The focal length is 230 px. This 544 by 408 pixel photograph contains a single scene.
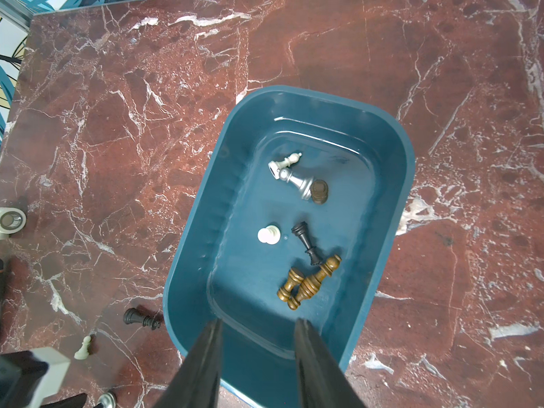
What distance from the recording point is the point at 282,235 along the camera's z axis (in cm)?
25.6

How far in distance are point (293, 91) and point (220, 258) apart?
0.18 metres

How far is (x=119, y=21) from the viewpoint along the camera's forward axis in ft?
1.15

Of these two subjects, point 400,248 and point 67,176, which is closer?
point 400,248

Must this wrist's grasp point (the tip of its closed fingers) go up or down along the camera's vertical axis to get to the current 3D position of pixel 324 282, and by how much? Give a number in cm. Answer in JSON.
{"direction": "down", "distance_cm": 2.6}

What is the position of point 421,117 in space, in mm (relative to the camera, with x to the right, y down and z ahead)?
(151, -82, 243)

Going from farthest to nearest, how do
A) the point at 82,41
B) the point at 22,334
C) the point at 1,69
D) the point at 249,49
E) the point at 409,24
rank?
the point at 1,69 > the point at 82,41 > the point at 22,334 > the point at 249,49 > the point at 409,24

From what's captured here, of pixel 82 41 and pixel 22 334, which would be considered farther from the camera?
pixel 82 41

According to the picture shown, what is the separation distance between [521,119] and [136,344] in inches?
18.62

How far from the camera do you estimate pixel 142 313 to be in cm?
28.8

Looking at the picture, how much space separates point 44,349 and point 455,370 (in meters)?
0.37

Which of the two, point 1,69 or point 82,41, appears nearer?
point 82,41

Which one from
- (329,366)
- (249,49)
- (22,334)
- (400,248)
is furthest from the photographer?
(22,334)

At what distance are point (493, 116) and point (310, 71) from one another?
183mm

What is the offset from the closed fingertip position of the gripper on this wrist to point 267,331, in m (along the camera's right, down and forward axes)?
(0.001, 0.078, 0.152)

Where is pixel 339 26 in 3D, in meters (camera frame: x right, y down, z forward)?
(0.078, -0.193, 0.272)

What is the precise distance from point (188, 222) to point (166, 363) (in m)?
0.18

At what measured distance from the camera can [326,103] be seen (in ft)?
0.66

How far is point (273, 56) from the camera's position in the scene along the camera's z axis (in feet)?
0.94

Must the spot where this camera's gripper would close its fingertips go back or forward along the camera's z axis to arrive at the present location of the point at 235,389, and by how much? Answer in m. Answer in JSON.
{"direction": "forward", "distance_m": 0.092}

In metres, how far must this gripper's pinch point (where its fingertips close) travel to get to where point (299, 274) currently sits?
0.14

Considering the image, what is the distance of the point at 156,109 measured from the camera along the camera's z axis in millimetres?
317

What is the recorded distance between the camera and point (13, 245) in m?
0.35

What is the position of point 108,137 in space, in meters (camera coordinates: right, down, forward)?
(-0.250, -0.094, 0.331)

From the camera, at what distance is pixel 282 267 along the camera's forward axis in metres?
0.25

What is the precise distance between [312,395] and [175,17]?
1.415 feet

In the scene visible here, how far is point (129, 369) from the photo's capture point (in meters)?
0.28
